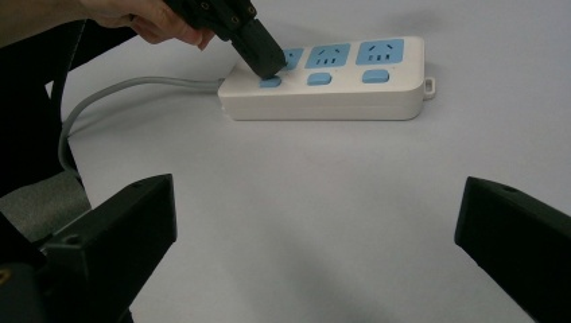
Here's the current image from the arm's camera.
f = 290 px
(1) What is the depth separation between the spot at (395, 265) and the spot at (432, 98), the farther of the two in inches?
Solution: 3 in
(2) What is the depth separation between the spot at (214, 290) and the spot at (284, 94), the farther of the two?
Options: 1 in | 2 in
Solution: 2 in
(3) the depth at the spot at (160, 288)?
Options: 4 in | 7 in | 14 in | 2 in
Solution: 7 in
